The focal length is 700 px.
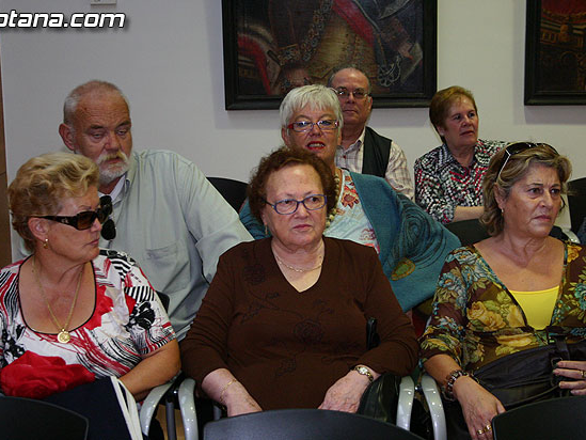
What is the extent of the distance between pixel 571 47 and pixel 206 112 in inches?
92.1

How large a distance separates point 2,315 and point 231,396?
0.68m

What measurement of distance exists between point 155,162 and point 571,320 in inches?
63.1

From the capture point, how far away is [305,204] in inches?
88.7

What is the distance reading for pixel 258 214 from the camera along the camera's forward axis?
2.40m

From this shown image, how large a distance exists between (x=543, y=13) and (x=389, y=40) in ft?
3.15

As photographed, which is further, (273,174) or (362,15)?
(362,15)

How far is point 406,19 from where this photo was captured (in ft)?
14.3

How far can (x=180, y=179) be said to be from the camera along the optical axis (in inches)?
106

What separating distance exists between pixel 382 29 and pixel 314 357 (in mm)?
2790

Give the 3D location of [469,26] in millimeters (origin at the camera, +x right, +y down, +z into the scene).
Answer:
(1106, -1216, 4404)

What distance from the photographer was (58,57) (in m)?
4.56

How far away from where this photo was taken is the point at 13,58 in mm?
4559

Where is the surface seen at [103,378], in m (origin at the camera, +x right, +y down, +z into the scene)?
(-0.48, 0.40, 1.79)

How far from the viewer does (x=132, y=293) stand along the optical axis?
2.10m

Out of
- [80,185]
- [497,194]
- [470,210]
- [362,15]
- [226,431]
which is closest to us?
[226,431]

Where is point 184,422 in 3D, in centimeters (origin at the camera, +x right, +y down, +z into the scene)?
(-30, 55, 191)

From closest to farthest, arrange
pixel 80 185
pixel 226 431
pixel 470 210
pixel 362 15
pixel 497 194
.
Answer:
pixel 226 431 < pixel 80 185 < pixel 497 194 < pixel 470 210 < pixel 362 15

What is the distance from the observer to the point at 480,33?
441 centimetres

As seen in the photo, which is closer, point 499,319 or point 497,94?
point 499,319

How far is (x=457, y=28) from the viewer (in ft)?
14.5

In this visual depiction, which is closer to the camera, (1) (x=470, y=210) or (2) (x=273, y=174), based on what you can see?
(2) (x=273, y=174)

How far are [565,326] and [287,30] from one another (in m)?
2.81
